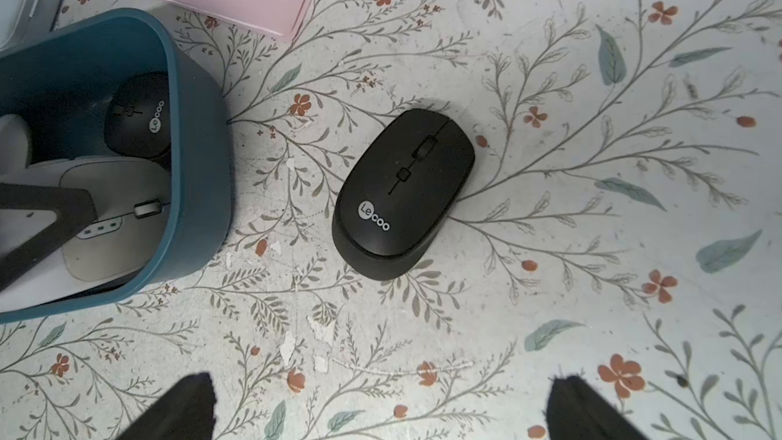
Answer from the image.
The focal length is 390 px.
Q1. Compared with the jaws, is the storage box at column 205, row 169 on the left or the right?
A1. Left

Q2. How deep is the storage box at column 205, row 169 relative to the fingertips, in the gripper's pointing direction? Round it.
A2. 15 cm

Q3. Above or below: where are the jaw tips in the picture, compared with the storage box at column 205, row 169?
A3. Below

